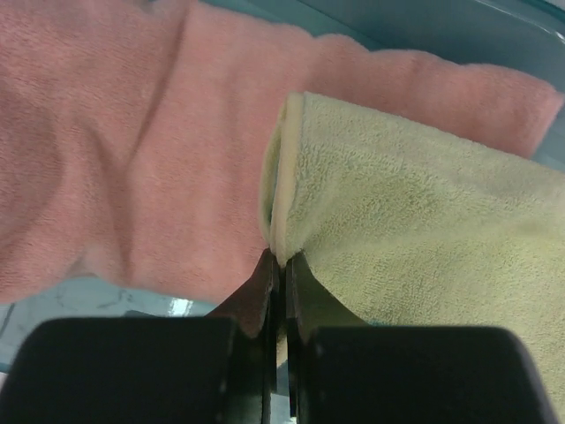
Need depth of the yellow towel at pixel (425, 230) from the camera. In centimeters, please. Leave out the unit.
15.1
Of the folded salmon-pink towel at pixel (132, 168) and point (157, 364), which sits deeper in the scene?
folded salmon-pink towel at pixel (132, 168)
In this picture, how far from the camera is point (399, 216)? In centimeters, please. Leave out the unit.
14.6
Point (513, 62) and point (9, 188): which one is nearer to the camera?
point (9, 188)
